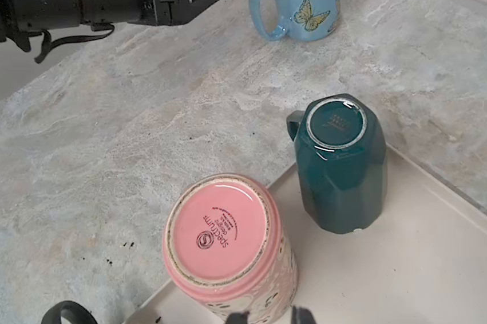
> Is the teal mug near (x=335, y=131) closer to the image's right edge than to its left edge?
yes
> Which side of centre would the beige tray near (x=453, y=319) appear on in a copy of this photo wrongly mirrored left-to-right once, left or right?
left
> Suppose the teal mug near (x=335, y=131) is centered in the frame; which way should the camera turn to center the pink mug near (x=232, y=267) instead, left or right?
left
